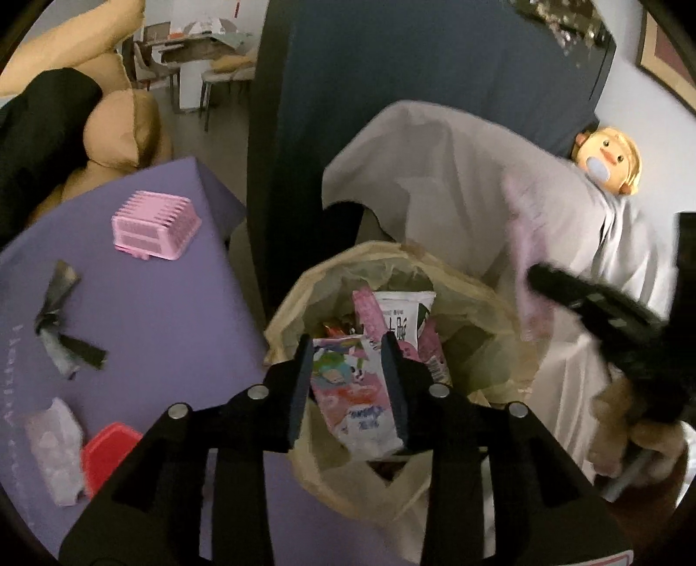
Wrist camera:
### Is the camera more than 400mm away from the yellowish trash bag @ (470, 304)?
no

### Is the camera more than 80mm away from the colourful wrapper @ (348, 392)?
yes

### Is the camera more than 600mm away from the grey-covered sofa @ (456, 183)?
no

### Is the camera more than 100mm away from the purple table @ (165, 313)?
yes

